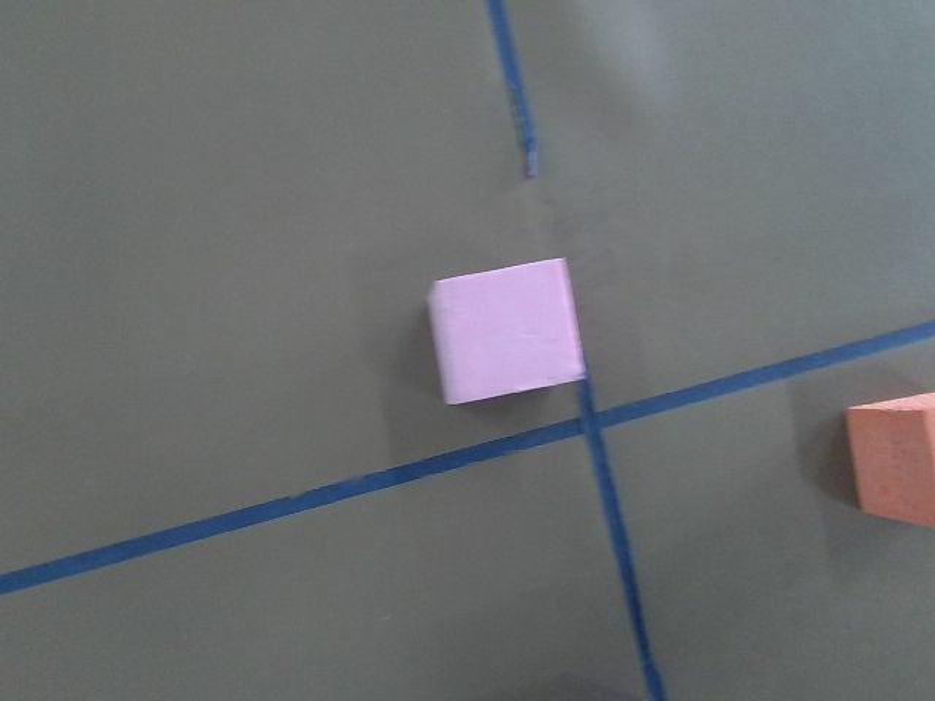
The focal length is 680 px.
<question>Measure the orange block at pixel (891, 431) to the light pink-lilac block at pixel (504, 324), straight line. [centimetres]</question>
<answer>Close to 22.4 centimetres.</answer>
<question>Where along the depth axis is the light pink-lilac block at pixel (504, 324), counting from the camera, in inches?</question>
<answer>Estimated at 12.7 inches.</answer>
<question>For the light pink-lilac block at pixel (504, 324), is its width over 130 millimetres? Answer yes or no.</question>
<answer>No</answer>
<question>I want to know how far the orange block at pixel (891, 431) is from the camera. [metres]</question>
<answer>It's about 0.367 metres away.</answer>
